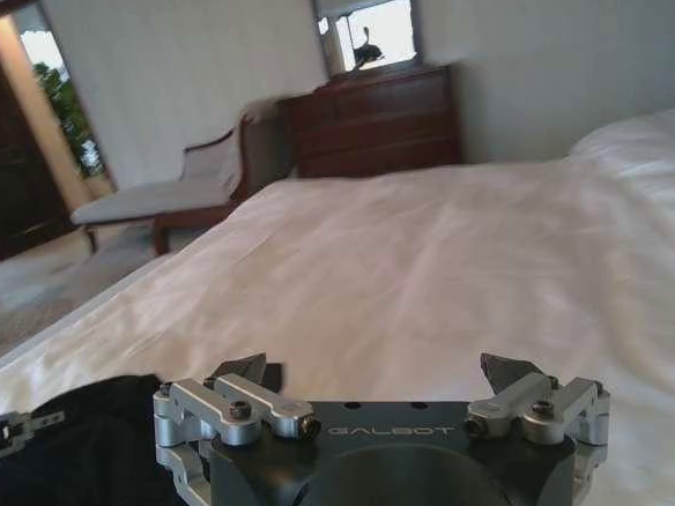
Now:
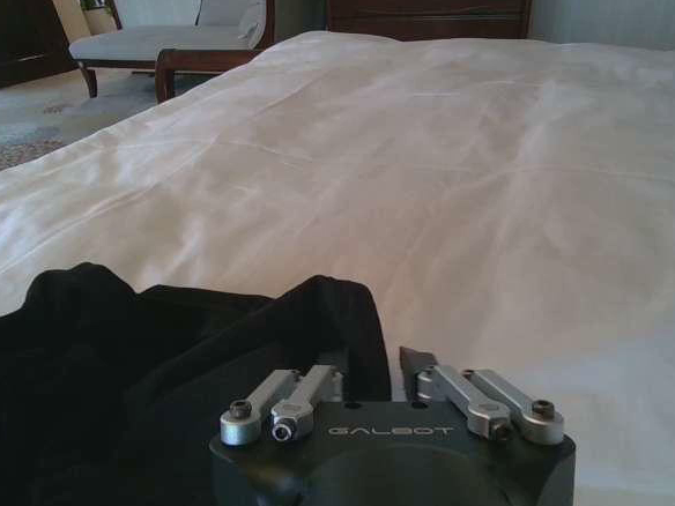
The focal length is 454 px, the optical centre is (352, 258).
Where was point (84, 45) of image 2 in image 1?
[85, 211]
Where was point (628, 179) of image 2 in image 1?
[477, 277]
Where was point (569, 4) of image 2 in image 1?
[492, 118]
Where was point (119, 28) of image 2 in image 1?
[114, 191]
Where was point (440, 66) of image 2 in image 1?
[370, 204]
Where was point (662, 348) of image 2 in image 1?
[472, 380]
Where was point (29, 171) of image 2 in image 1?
[72, 333]
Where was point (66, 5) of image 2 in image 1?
[64, 176]
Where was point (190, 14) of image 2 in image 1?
[175, 172]
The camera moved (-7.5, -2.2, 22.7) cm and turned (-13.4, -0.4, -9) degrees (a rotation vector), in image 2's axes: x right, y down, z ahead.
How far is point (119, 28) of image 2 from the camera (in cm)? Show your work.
Same point in image 1: (114, 191)
Lens distortion: small
Without the rotation = (114, 191) rotated by (13.4, 0.4, 9) degrees = (123, 37)
Shift in y = 37 - 28 = 9 px, too small to triangulate
Depth by eye ≈ 384.7 cm
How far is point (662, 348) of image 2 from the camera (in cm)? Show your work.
Same point in image 1: (472, 380)
Lens distortion: small
Without the rotation = (472, 380) rotated by (13.4, 0.4, 9) degrees = (459, 288)
Shift in x = 459 - 662 = -203 px
Pixels from centre = 459 - 352 = 107 px
Depth = (focal length · move right - pixels from centre · move ahead) / shift = (454 · (-7.5) - 107 · 22.7) / (-203) = (-3405 - 2428.9) / (-203) = -5833.9 / (-203) = 28.7 cm
